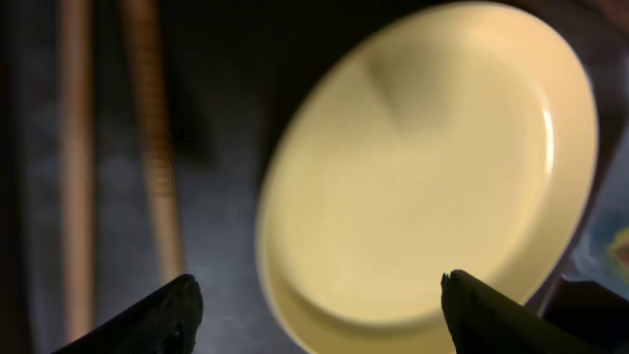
whats the distance gripper tips -> the yellow plate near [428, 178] Answer: 9.6 cm
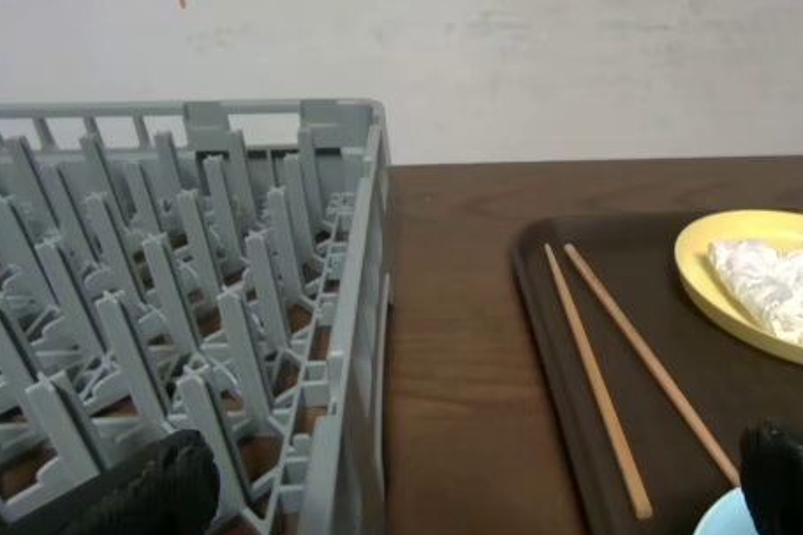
whats the distance gripper tips -> the dish rack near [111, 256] Answer: 34.2 cm
